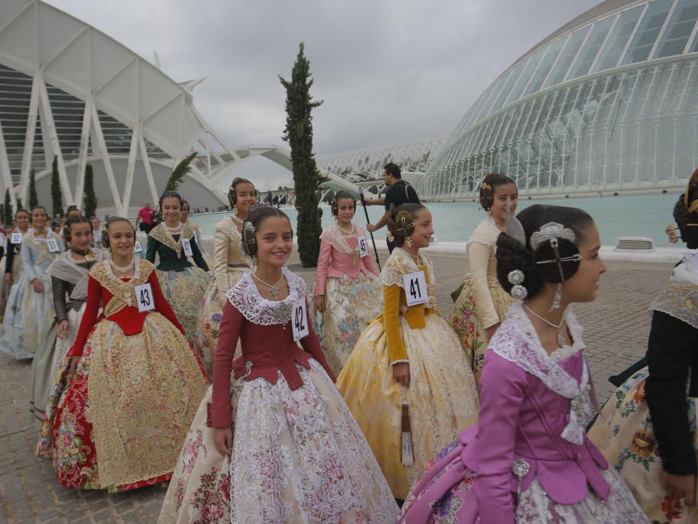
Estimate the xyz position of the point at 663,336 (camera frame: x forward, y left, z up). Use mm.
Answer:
(1784, -1201, -285)

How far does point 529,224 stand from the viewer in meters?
1.59

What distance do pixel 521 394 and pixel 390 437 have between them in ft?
4.96

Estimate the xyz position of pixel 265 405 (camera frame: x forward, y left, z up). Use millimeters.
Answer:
(2208, 407, -700)

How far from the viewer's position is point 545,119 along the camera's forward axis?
28258 mm

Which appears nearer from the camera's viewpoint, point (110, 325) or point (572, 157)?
point (110, 325)

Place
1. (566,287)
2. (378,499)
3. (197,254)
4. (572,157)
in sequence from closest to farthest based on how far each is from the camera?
1. (566,287)
2. (378,499)
3. (197,254)
4. (572,157)

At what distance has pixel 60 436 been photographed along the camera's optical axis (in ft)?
10.4

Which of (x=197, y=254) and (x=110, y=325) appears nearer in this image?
(x=110, y=325)

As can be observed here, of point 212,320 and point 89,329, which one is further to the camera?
point 212,320

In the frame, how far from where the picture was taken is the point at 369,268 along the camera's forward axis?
199 inches

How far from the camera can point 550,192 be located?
27.4m

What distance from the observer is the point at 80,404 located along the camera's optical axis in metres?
3.16

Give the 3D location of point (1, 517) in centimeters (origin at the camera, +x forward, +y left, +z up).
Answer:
(299, 234, -172)

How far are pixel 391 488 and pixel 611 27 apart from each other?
3445 centimetres

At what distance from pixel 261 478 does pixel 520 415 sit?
118 cm

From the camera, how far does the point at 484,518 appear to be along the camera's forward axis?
1.44 m

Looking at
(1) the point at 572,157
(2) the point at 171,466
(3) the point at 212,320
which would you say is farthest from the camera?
(1) the point at 572,157

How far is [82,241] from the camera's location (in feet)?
14.5

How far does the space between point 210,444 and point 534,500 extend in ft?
4.94

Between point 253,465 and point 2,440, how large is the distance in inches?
137

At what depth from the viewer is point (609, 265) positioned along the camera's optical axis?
10.8 m

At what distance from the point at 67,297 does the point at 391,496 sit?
380 centimetres
